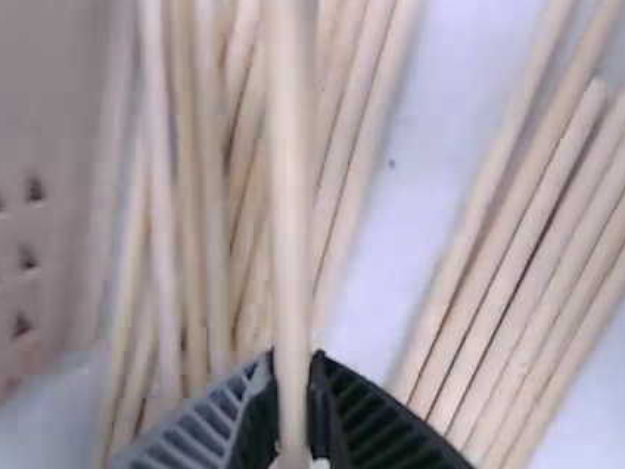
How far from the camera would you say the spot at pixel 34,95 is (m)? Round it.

0.13 metres

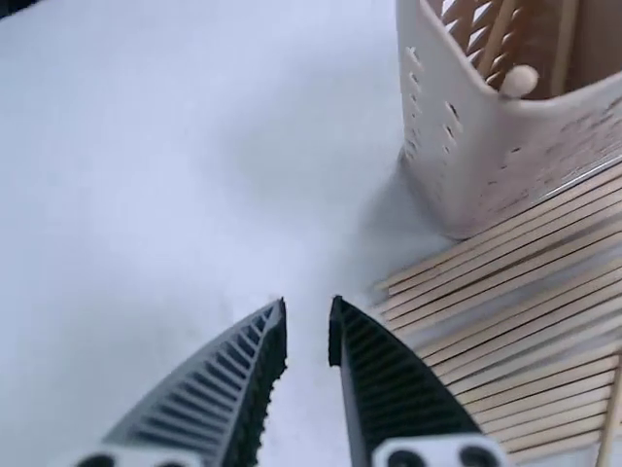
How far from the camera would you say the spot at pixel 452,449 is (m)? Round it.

0.08 metres

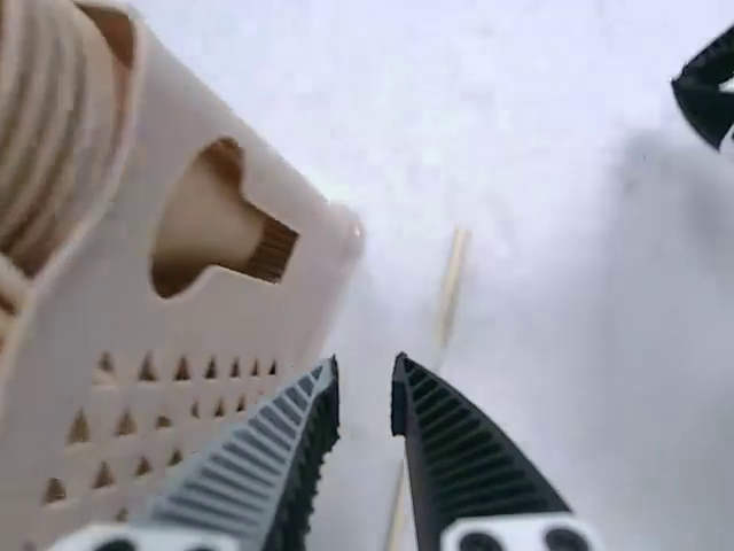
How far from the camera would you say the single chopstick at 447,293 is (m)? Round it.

0.24 metres

